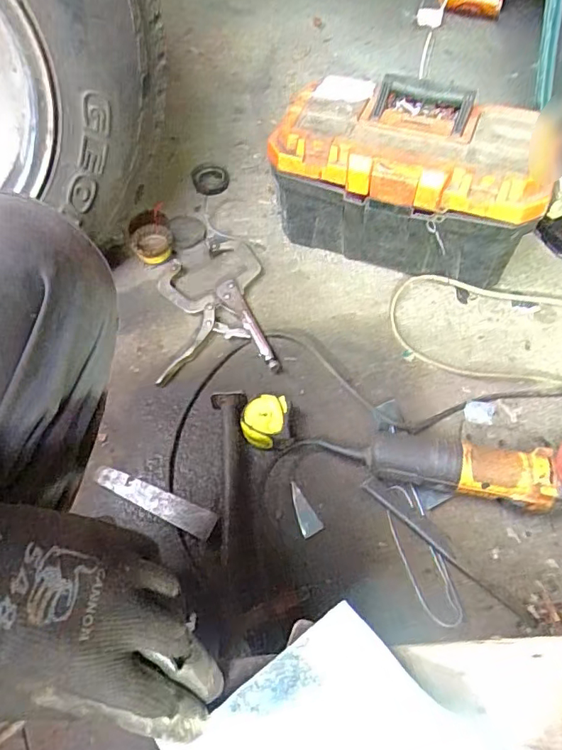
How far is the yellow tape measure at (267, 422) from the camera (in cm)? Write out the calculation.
Opposite edges: (264, 394), (264, 450)
True span across the line of sight ~ 7.2 cm
Span in pixels = 450 - 394 = 56 px
Focal length ~ 520 px
Distance = focal length * true span / span in pixels = 520 * 7.2 / 56 = 66.9 cm
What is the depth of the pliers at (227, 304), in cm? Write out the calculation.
Opposite edges: (244, 241), (156, 385)
True span across the line of sight ~ 25.9 cm
Span in pixels = sqrt((244 - 156)**2 + (385 - 241)**2) = 169 px
Distance = focal length * true span / span in pixels = 520 * 25.9 / 169 = 79.7 cm
